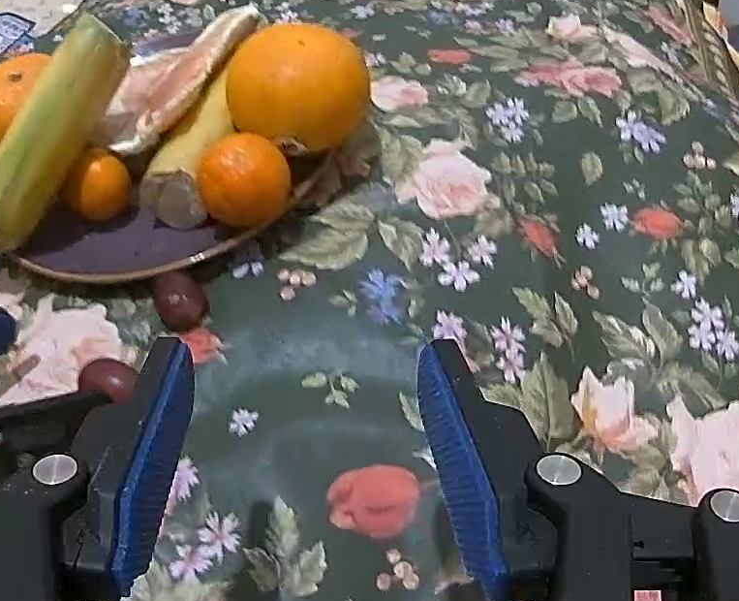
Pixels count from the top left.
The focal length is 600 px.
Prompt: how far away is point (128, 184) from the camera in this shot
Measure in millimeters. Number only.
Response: 254

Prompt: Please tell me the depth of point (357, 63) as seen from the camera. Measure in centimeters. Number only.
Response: 23.6

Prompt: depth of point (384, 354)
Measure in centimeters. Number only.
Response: 21.1

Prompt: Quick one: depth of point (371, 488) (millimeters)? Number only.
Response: 181

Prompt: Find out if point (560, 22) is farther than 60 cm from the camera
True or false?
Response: False

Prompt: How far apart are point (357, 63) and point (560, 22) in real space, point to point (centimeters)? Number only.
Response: 21.2

